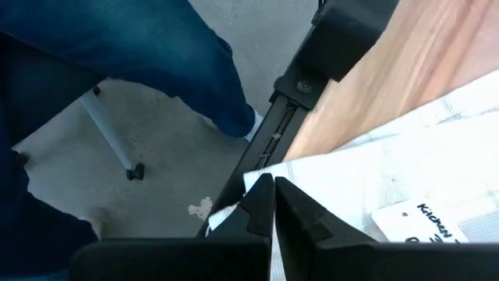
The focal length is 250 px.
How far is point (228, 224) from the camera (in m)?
0.06
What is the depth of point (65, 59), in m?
0.43
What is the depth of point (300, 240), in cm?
6.9
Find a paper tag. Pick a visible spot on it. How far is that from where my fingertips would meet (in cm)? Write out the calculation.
Where the fingertips would meet: pixel (274, 184), depth ≈ 10.9 cm
Paper tag: pixel (413, 222), depth ≈ 13.4 cm
Ahead = object depth - fingertip depth = 13.4 - 10.9 = 2.5 cm
Right of the fingertips ≈ 7.7 cm
Down from the fingertips ≈ 2.5 cm
Straight-line distance = √(ahead² + right² + down²) = √(2.5² + 7.7² + 2.5²) = 8.5 cm
